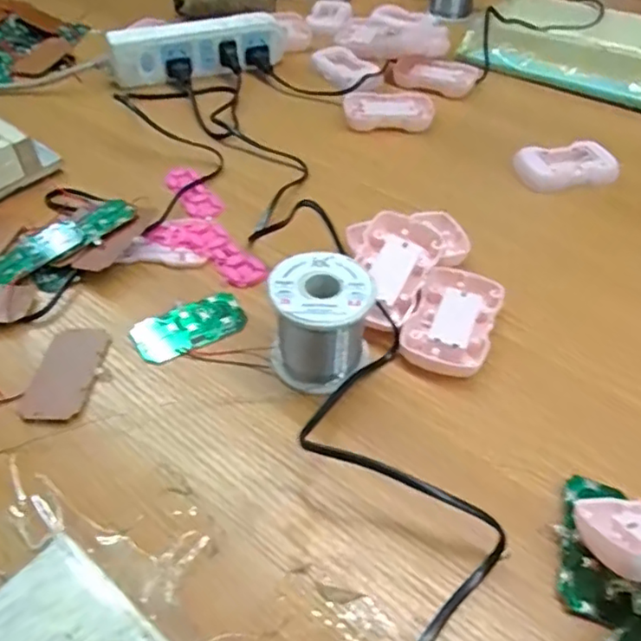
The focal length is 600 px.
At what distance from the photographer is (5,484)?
33.4 centimetres

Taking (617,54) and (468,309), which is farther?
(617,54)

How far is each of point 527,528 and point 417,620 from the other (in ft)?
0.25

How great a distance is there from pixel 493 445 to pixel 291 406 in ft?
0.40

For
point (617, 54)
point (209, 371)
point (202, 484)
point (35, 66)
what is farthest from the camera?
point (35, 66)

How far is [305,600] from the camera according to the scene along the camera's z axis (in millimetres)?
289

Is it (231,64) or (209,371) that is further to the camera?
(231,64)

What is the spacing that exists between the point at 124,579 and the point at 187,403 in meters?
0.11

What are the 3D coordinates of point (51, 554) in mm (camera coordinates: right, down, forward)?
(-133, 116, 298)

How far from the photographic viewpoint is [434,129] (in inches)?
23.84

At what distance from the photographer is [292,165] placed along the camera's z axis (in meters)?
0.56

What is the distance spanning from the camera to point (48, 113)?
2.224 feet

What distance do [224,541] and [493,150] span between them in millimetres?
444

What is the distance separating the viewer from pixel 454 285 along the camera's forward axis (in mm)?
426

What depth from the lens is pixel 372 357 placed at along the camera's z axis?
391mm

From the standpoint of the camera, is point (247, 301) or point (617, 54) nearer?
point (247, 301)

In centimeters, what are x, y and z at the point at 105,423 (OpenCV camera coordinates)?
(-12.8, 6.1, 35.7)

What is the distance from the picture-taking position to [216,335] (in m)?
0.41

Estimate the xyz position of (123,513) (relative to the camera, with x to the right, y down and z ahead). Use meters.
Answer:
(-0.104, 0.102, 0.318)

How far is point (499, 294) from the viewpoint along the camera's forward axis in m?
0.42

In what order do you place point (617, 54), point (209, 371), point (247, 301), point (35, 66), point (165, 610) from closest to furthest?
point (165, 610) → point (209, 371) → point (247, 301) → point (617, 54) → point (35, 66)

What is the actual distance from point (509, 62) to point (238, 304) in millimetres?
477

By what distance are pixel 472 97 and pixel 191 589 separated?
55.8cm
